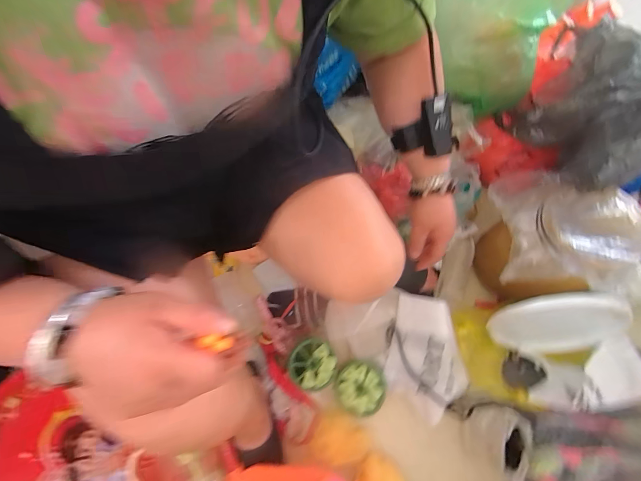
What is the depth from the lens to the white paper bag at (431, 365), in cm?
62.1
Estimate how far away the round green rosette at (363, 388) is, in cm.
62.4
